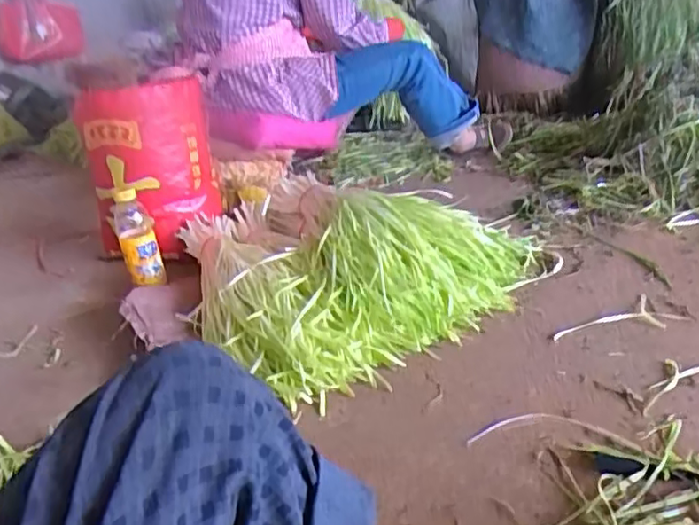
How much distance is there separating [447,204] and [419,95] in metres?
0.543

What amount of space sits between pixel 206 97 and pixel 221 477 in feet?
4.638

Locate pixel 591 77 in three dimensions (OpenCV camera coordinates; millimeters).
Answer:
(862, -659, 2246)

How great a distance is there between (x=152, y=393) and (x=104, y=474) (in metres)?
0.052

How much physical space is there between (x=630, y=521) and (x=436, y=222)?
65.3 cm

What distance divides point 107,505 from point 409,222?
37.65 inches

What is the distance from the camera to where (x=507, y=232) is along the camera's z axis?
1394 mm

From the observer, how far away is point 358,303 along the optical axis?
109.3cm

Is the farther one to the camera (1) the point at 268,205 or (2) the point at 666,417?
(1) the point at 268,205

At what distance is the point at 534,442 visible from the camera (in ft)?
2.779

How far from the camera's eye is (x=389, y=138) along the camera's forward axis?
221.0cm

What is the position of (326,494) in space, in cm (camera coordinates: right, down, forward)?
(-1.6, 16.3, 45.5)

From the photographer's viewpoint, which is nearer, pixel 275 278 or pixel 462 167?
pixel 275 278

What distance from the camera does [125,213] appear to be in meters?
1.321

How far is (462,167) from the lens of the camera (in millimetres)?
1872

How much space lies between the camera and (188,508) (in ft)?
1.251

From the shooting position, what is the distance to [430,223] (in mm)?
1242

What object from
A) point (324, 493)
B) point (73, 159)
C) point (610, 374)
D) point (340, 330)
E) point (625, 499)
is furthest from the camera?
point (73, 159)

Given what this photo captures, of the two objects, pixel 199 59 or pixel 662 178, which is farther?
pixel 199 59

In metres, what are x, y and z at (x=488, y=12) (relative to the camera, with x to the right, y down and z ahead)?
(0.544, -0.974, 2.485)

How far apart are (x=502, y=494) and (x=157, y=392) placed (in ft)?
1.716

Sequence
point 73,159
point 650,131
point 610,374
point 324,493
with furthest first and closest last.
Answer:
point 73,159, point 650,131, point 610,374, point 324,493

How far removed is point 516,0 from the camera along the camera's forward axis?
7.689ft
